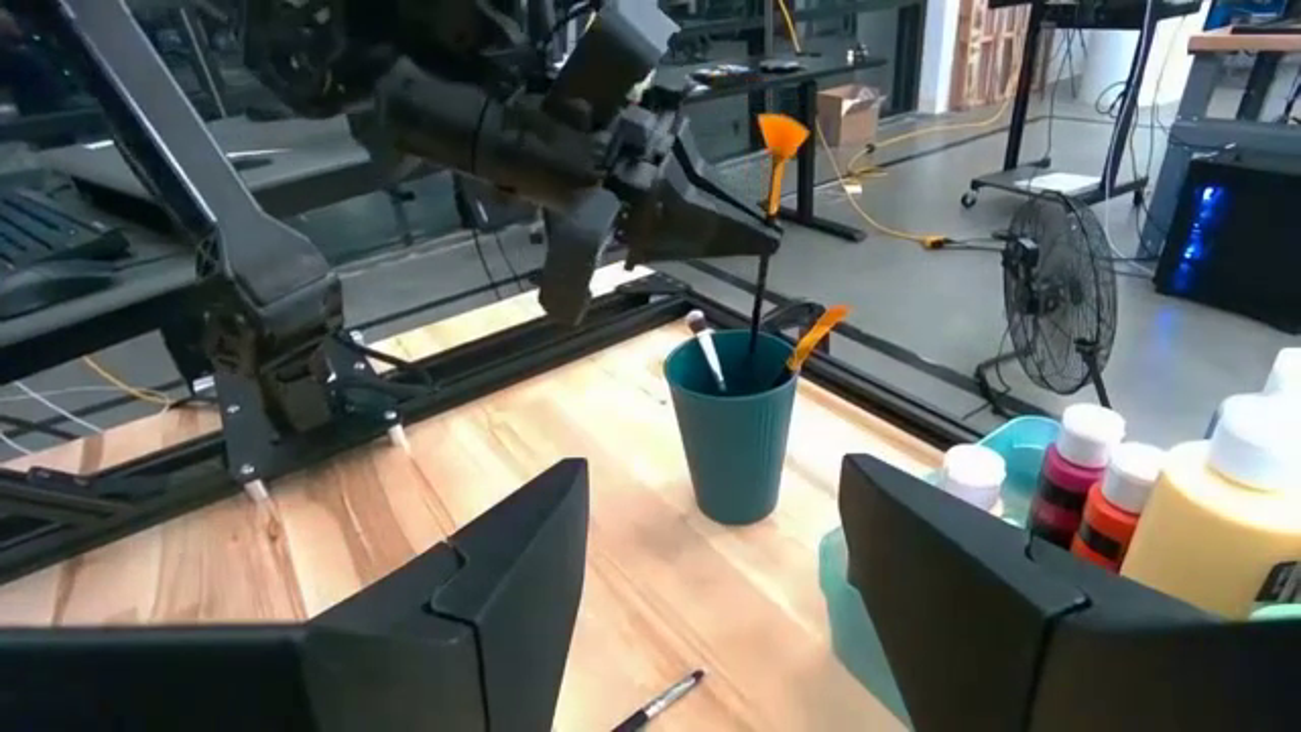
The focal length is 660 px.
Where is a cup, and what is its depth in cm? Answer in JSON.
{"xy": [734, 432], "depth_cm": 38.0}
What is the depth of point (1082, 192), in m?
3.005
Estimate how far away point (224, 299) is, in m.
0.450
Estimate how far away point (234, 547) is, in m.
0.450
